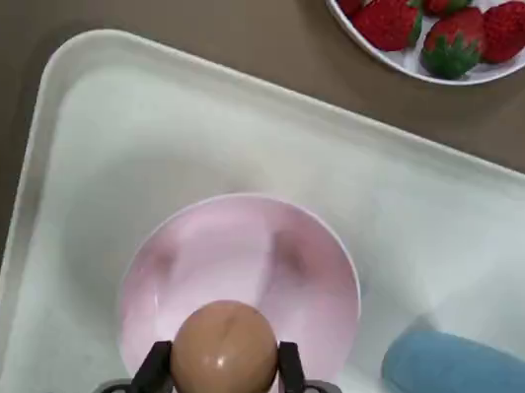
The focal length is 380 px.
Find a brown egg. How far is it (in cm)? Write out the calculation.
Location: (224, 345)
Opposite edges: (171, 358), (275, 358)
Span in the image = 275 − 171 = 104 px
Real span ≈ 3.8 cm
Distance from the camera = focal length × real span ÷ span in the image = 380 × 3.8 ÷ 104 = 13.9 cm
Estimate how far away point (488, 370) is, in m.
0.19
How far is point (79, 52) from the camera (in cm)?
18.6
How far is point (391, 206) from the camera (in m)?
0.23
